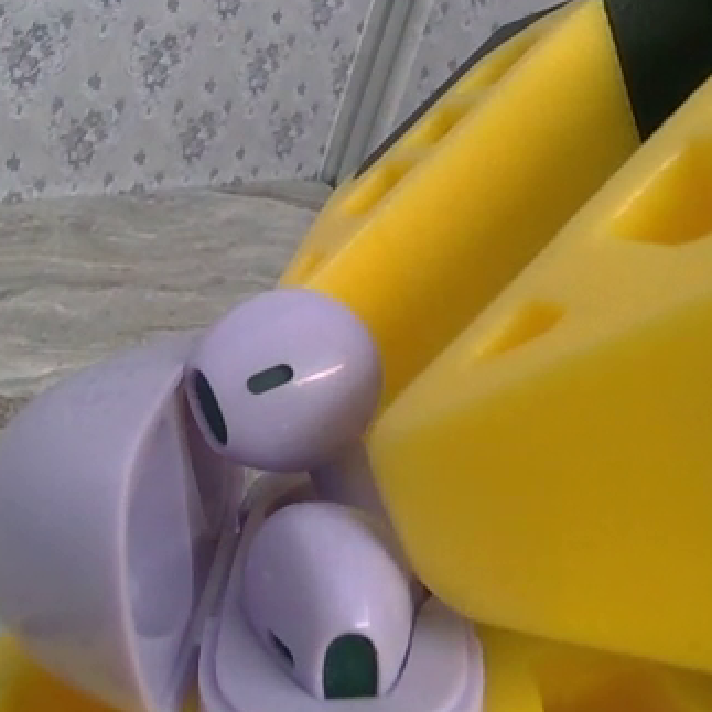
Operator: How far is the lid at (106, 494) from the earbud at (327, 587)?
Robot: I'd say 2cm.
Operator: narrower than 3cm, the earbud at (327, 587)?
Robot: yes
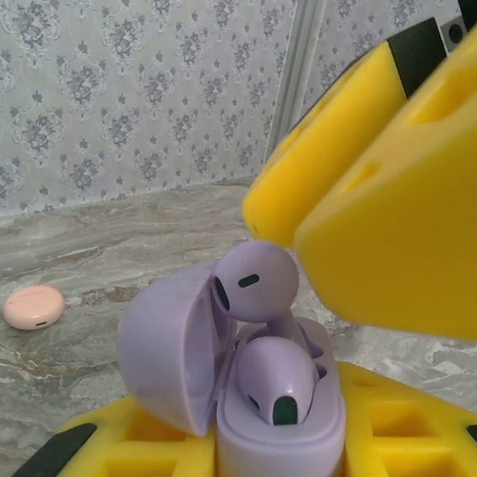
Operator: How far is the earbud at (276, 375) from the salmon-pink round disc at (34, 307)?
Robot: I'd say 36cm.
